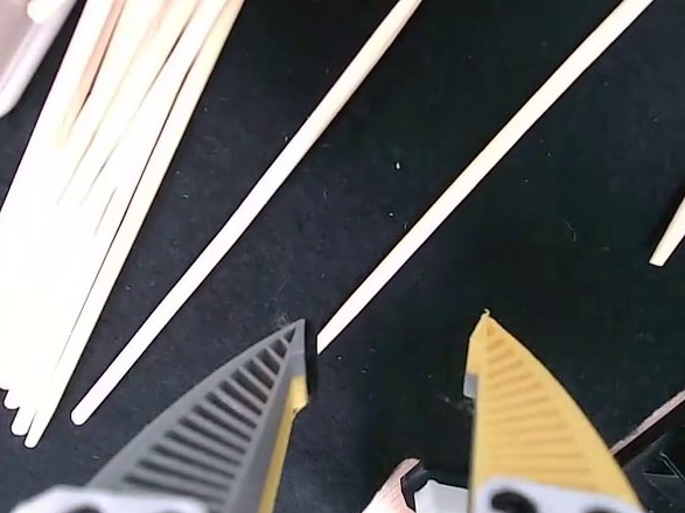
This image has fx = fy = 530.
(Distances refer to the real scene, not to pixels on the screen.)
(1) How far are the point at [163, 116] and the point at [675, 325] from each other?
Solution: About 18 cm.
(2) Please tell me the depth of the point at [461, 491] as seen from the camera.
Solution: About 20 cm.
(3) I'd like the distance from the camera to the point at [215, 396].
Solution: About 10 cm.
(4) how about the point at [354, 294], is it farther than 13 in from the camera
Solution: No.
